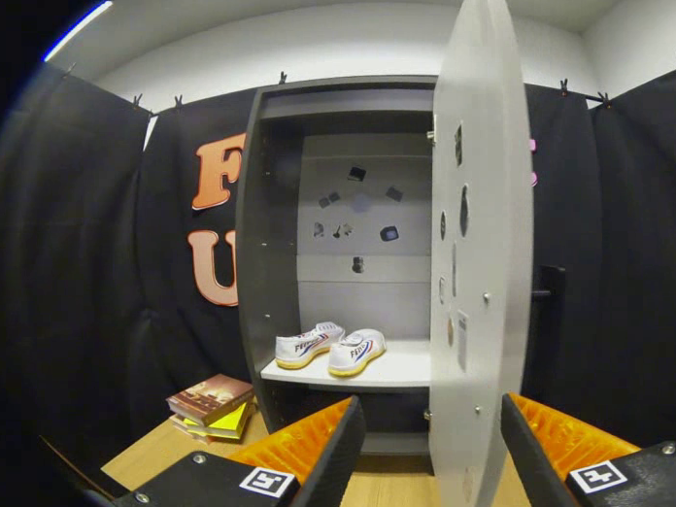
Q: Which one's nearer, pixel (292, 253) or the shoe cabinet at (271, 276)?
A: shoe cabinet at (271, 276)
Q: Which one's nearer, pixel (631, 165) or pixel (597, 185)?
A: pixel (631, 165)
Q: Checking: how far is pixel (578, 207) from my camera right now in inches? Roughly is fine. Just the number.
A: 30
